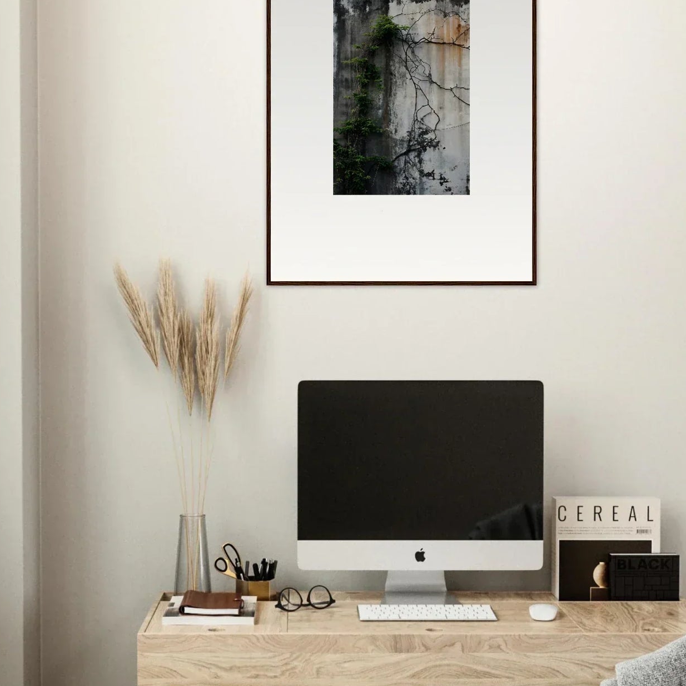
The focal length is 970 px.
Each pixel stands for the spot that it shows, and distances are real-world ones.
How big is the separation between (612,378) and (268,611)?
969mm

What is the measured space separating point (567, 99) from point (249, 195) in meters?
0.78

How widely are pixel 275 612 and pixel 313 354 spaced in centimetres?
60

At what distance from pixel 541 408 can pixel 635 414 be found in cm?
33

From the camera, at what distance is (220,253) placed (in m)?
2.28

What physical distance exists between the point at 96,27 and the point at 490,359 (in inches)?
47.4

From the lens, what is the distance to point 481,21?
2.33 metres

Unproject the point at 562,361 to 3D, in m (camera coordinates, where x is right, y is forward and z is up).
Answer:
(0.51, 2.32, -0.05)

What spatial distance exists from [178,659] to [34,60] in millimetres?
1386

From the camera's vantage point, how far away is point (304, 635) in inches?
74.4

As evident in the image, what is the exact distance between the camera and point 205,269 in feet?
7.48

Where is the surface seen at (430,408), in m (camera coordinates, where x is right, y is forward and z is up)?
(0.19, 2.12, -0.14)

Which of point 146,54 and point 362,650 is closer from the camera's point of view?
point 362,650

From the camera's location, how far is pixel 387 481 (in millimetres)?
2104

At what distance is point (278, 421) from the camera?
2286mm

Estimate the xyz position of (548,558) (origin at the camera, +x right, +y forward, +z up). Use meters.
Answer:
(0.48, 2.28, -0.50)

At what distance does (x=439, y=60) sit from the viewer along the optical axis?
2320 millimetres

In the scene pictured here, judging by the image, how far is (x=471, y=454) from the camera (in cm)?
211

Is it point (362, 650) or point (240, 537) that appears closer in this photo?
point (362, 650)

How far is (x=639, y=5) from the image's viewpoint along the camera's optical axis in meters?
2.34

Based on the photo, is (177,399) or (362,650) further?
(177,399)
